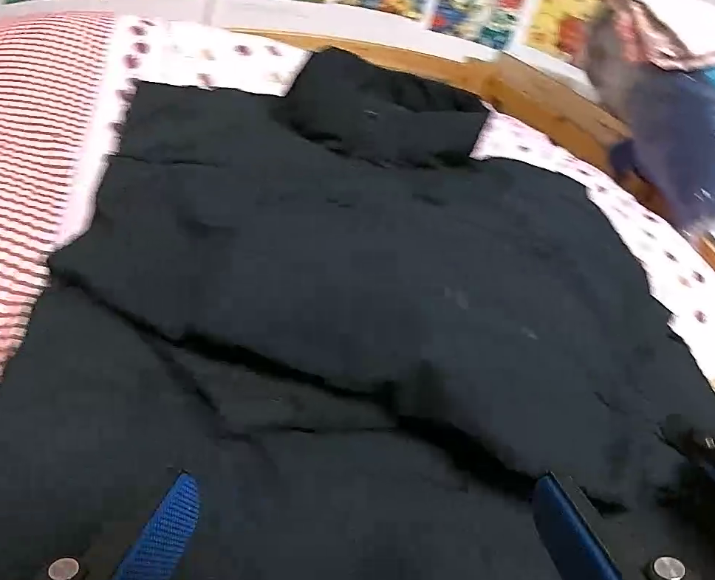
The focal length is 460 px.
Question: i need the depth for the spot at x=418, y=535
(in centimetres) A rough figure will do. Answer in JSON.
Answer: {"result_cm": 17}

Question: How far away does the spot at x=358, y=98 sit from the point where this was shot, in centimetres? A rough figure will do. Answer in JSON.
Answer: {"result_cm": 43}

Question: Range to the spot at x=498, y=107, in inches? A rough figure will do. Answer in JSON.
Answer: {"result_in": 44}

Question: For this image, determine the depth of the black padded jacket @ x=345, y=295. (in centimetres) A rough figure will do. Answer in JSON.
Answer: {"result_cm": 25}

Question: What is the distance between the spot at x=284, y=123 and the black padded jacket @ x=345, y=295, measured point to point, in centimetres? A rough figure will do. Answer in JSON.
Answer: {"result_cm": 23}

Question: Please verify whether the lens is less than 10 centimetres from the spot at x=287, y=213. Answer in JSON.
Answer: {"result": false}

